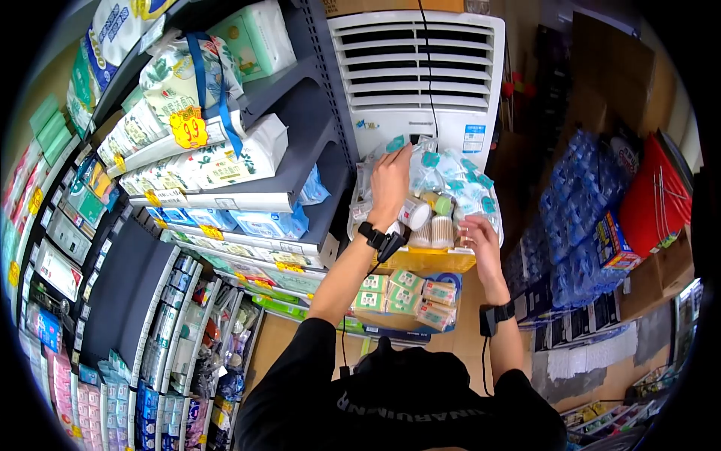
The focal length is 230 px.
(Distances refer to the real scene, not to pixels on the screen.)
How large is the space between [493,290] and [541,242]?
98.5cm

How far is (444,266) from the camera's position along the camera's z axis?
2.532 feet

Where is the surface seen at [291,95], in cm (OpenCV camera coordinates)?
(-14.8, -29.6, 45.9)

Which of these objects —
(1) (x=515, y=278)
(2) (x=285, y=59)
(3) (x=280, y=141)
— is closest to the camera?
(2) (x=285, y=59)

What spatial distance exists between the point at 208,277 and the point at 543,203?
6.887ft

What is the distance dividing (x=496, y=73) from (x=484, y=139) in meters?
0.221

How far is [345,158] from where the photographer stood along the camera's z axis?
65.5 cm

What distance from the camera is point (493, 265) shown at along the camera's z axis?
1.300ft

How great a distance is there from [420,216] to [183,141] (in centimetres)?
54.9

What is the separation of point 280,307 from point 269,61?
1.373 metres

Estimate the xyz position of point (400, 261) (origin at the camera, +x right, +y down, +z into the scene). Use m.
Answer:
(0.157, 0.132, 0.819)

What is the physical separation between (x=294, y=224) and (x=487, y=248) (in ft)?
1.391

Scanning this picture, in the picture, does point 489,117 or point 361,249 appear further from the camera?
point 489,117

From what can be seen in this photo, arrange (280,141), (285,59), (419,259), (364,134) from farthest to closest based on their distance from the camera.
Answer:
(419,259) > (364,134) > (280,141) > (285,59)

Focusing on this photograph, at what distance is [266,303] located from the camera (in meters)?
1.478

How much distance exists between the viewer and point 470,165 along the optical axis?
1.826 feet

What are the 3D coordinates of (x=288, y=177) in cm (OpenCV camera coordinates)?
(-12.7, -8.8, 41.7)

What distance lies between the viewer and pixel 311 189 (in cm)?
57.3

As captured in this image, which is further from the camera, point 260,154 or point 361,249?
point 361,249

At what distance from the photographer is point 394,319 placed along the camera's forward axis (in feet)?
2.612

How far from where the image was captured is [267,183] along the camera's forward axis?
41.4cm

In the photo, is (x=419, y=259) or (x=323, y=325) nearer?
(x=323, y=325)

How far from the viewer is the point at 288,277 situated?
843 mm
